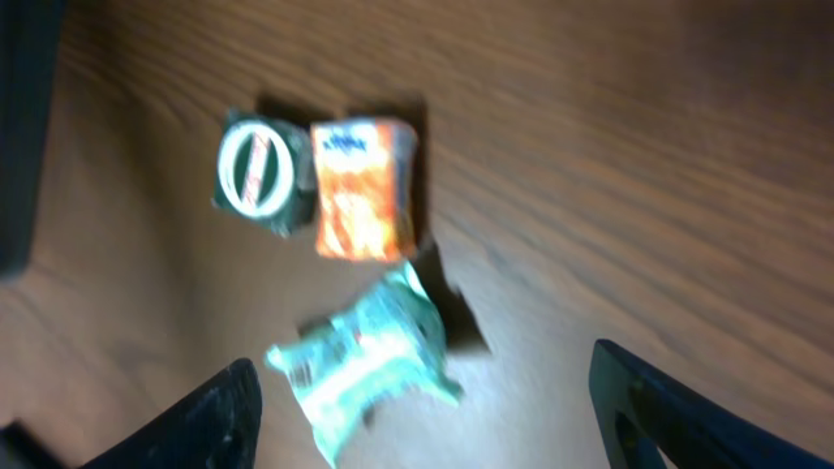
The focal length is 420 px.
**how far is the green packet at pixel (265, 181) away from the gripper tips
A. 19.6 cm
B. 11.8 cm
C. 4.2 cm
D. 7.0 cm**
A

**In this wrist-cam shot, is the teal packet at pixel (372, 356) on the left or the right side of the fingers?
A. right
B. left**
B

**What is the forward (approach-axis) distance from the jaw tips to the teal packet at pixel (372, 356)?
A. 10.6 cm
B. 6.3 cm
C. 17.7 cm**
A

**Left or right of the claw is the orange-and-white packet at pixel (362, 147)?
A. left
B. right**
A

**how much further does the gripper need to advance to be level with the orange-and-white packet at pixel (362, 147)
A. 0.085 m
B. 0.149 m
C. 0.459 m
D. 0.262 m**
B

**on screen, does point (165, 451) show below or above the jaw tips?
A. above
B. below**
B

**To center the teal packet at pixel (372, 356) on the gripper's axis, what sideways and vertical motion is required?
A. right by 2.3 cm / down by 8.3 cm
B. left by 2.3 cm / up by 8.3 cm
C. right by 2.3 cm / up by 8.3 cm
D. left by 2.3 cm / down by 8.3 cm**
D

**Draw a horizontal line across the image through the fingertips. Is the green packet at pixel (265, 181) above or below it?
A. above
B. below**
A

